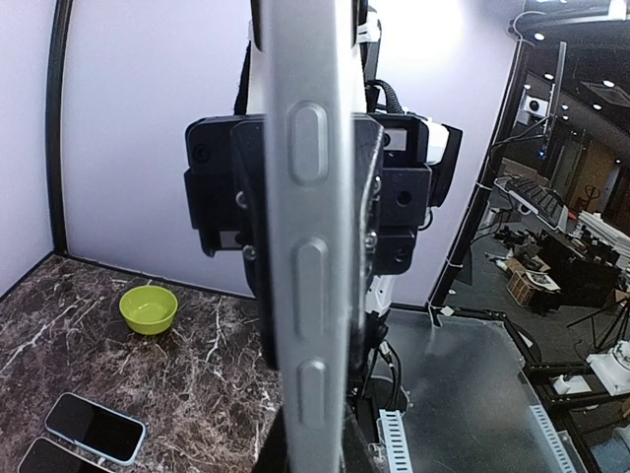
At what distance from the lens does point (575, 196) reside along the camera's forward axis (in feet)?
11.620

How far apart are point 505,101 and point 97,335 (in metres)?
0.942

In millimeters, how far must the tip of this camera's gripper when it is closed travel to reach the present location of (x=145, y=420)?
463

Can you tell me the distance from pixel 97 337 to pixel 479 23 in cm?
97.0

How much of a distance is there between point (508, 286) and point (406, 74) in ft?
9.717

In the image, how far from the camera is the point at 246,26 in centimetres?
56.4

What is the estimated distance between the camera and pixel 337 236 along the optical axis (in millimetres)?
45

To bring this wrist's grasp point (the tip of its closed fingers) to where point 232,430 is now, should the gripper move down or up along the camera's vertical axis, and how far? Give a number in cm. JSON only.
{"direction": "down", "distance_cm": 23.6}

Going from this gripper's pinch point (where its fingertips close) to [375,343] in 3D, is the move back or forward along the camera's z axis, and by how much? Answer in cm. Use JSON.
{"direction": "forward", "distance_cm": 45.6}

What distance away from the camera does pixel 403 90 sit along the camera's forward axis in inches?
24.10

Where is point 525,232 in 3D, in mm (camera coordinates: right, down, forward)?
(2840, -76, 3778)

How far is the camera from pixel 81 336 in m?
0.516

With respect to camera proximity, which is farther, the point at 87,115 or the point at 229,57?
the point at 87,115

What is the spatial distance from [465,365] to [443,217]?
0.342 meters

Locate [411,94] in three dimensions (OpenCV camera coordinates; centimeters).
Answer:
(21.0, -28.8, 61.5)

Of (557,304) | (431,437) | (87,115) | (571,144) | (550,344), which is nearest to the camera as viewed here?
(431,437)

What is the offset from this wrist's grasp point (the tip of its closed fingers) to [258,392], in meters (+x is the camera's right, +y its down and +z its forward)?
(-0.084, 0.205, 0.431)

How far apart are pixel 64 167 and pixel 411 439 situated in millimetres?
965

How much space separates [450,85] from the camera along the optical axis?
1.968 feet

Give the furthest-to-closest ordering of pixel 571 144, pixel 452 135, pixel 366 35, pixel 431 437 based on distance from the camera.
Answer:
pixel 571 144
pixel 431 437
pixel 452 135
pixel 366 35

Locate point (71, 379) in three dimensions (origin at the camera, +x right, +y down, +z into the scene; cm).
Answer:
(-38.9, 23.4, 42.9)

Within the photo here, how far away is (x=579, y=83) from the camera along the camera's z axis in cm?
315.5

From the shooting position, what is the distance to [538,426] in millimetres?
514

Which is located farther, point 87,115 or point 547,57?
point 87,115

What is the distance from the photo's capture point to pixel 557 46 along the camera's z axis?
0.464 metres

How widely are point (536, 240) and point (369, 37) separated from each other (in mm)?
4174

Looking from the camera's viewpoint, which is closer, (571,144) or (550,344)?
(550,344)
